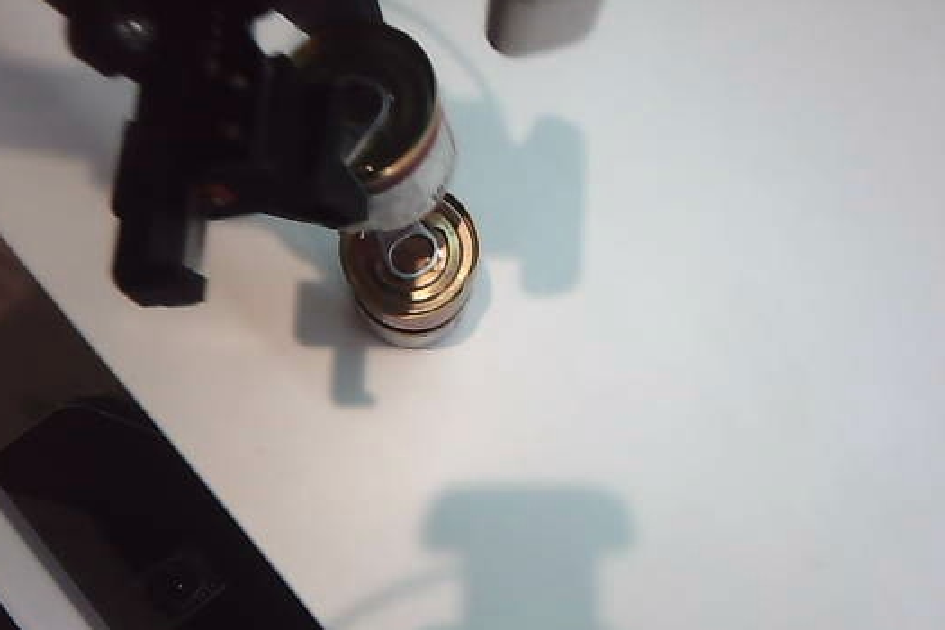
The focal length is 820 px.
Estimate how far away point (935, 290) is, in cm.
40.1
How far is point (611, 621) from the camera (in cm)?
37.6
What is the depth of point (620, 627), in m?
0.376
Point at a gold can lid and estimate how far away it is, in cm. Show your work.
Position in the image: (411, 279)
Edge pixels: (356, 301), (477, 255)
Apparent span = sqrt((477 - 356)**2 + (301 - 255)**2) = 129 px
Actual span ~ 5.2 cm
Distance from the camera = focal length * actual span / apparent span = 820 * 5.2 / 129 = 33.1 cm
